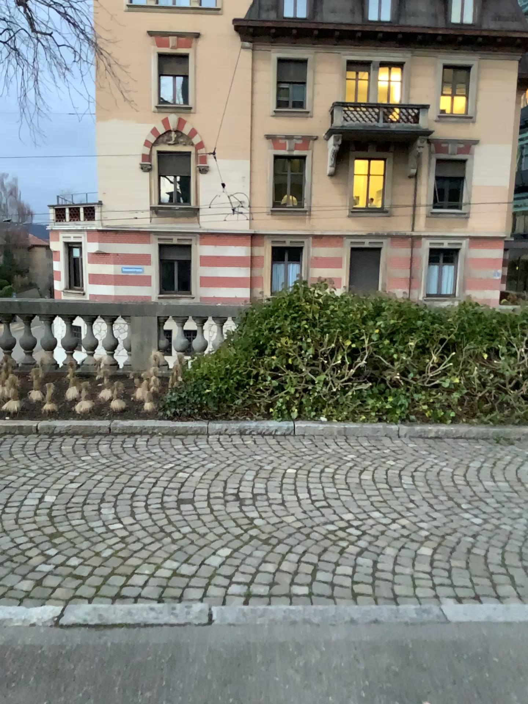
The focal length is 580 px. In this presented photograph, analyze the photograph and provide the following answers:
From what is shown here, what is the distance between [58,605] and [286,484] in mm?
2062

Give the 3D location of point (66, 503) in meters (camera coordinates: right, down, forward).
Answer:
(-1.34, 1.08, 3.95)

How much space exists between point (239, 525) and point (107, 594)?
3.46ft

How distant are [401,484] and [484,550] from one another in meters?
1.02

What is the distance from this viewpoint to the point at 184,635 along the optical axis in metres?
2.45

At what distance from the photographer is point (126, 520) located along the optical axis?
3750mm

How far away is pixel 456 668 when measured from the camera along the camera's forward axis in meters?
2.31

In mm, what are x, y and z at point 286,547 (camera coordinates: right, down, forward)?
(137, 1205, 3453)

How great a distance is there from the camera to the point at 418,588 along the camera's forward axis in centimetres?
303

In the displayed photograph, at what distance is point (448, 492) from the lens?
14.2 ft

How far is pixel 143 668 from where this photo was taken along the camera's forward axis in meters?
2.22

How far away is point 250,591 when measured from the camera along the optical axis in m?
2.92

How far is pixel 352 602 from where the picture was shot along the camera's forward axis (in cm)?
282

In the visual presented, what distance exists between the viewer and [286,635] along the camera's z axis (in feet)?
8.13

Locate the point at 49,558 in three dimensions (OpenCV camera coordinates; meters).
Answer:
(-1.18, 1.19, 3.22)
